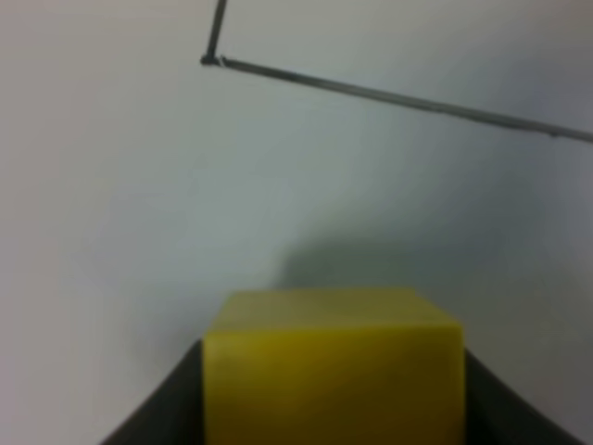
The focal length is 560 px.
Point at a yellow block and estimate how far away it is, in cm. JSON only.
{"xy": [355, 366], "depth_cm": 9.6}
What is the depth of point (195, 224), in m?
0.160
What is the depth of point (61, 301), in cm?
16.7
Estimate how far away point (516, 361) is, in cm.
14.6
